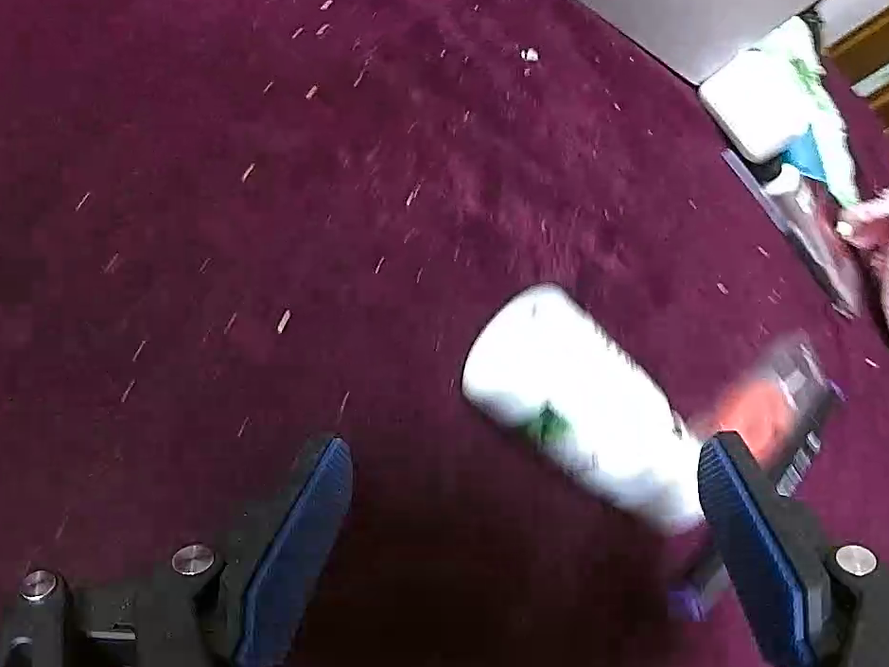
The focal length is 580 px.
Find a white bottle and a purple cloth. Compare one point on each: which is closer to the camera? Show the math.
White bottle: at (545, 372), depth ≈ 12.9 cm
Purple cloth: at (61, 158), depth ≈ 10.8 cm
Depths: 10.8 < 12.9
Answer: purple cloth
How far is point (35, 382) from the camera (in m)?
0.092
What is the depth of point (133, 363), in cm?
10.7
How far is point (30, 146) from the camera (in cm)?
10.3
